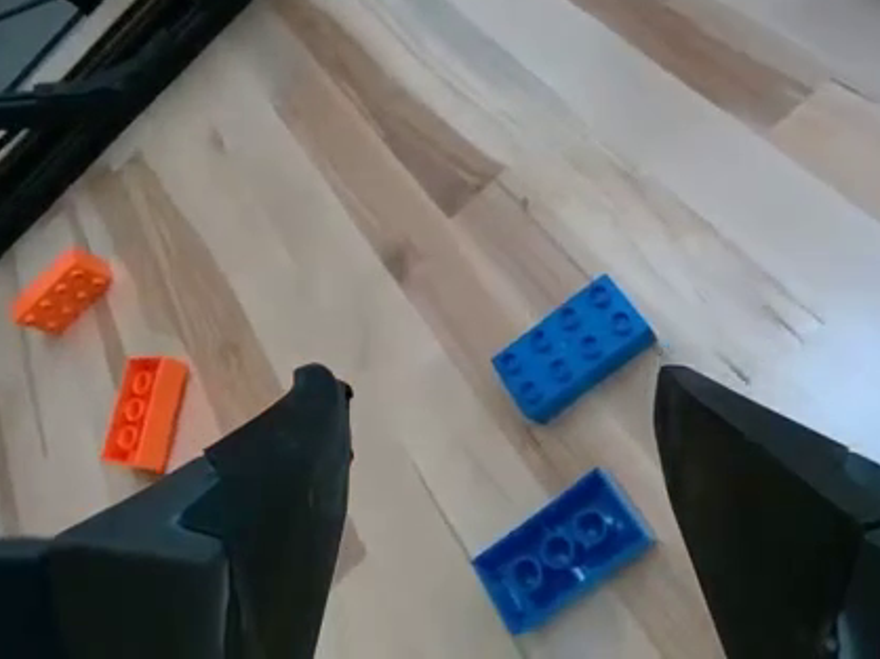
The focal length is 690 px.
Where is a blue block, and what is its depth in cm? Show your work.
Pixel: (586, 533)
Edges: (496, 602), (627, 504)
Apparent size = sqrt((627 - 496)^2 + (602 - 504)^2) = 164 px
True size ≈ 6.5 cm
Depth = focal length * true size / apparent size = 690 * 6.5 / 164 = 27.3 cm
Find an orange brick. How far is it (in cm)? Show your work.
Pixel: (72, 283)
Edges: (27, 326), (97, 259)
Apparent size = sqrt((97 - 27)^2 + (326 - 259)^2) = 97 px
True size ≈ 6.8 cm
Depth = focal length * true size / apparent size = 690 * 6.8 / 97 = 48.4 cm
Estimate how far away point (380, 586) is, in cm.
31.4
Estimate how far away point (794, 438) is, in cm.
7.8
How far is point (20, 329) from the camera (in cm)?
52.4
